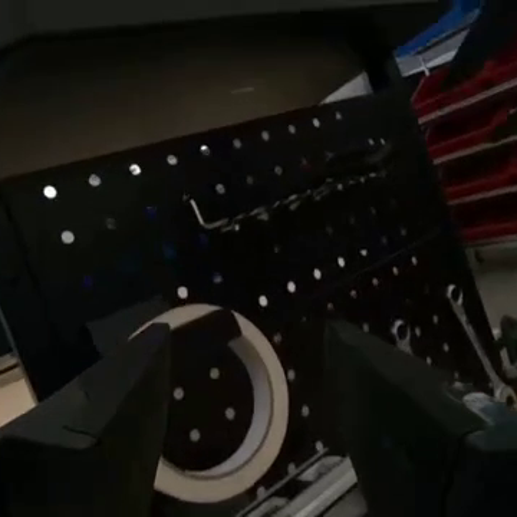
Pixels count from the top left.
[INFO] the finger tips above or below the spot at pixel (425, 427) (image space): above
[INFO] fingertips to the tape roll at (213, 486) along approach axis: 9 cm
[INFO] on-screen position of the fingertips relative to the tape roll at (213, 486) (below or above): above
